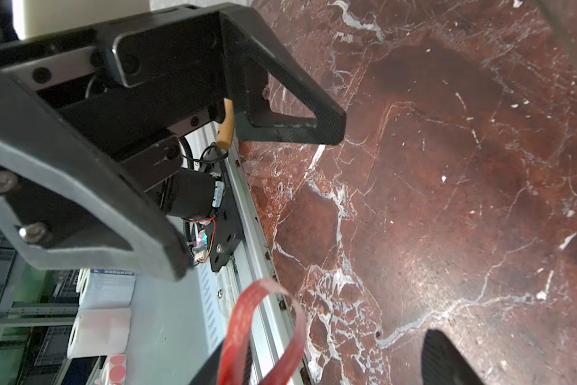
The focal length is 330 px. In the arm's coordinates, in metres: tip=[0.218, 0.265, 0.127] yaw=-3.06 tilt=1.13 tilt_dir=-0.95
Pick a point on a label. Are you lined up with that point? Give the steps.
Label: at (239, 339)
Spot straight below the gripper: (510, 332)
Gap right in the picture ~ -0.010 m
Gap up in the picture ~ 0.001 m
Picture right, in the arm's axes = (cos(yaw), sin(yaw)) = (cos(-3.06), sin(-3.06)) = (-0.997, -0.082)
Picture up, in the arm's axes = (-sin(yaw), cos(yaw)) = (0.082, -0.997)
Move = gap right * picture right + gap up * picture up = -0.010 * (-0.997, -0.082) + 0.001 * (0.082, -0.997) = (0.010, 0.000) m
Target = tip + move = (0.218, 0.265) + (0.010, 0.000) = (0.228, 0.265) m
Distance to move = sqrt(0.010**2 + 0.000**2) = 0.010 m
Lined up (within 0.02 m)? 0.010 < 0.02, so yes
